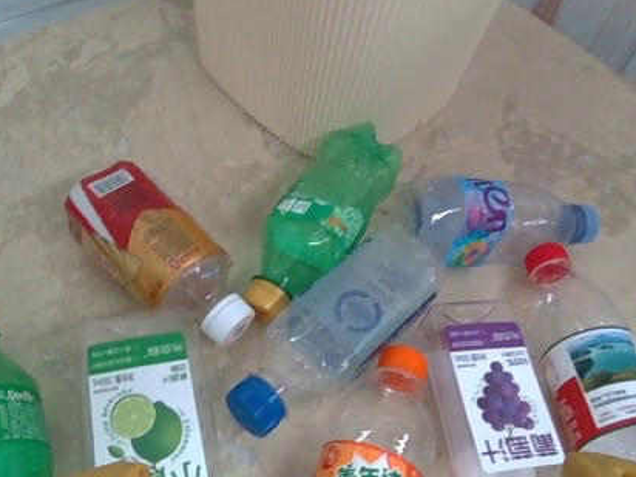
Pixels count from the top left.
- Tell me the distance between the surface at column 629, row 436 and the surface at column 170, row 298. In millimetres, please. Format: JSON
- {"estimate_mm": 274}
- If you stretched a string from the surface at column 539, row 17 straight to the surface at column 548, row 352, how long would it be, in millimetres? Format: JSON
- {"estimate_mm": 537}
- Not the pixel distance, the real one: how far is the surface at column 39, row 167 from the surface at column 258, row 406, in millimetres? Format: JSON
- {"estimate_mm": 256}
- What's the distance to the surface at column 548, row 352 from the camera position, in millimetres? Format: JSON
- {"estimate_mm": 380}
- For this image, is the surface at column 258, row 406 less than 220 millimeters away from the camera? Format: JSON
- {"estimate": false}
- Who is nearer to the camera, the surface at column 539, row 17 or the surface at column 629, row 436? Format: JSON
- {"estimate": "surface at column 629, row 436"}
